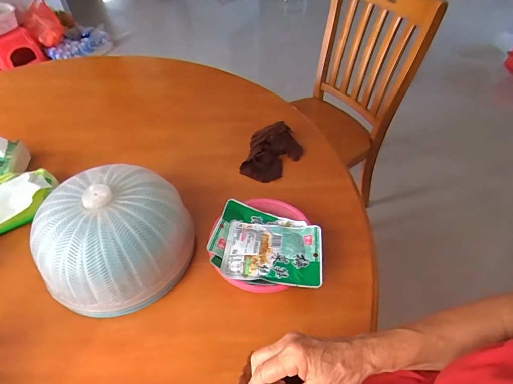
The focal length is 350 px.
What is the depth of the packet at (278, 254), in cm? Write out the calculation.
Opposite edges: (224, 251), (322, 257)
True size ≈ 15.9 cm
Apparent size = √((322 - 224)² + (257 - 251)²) = 98 px
Distance = focal length · true size / apparent size = 350 · 15.9 / 98 = 56.8 cm
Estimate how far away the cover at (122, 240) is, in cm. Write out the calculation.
Opposite edges: (29, 240), (194, 240)
True size ≈ 26.7 cm
Apparent size = 194 - 29 = 165 px
Distance = focal length · true size / apparent size = 350 · 26.7 / 165 = 56.6 cm
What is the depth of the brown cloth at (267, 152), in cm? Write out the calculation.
Opposite edges: (241, 174), (290, 128)
True size ≈ 14.2 cm
Apparent size = √((290 - 241)² + (174 - 128)²) = 67 px
Distance = focal length · true size / apparent size = 350 · 14.2 / 67 = 74.2 cm
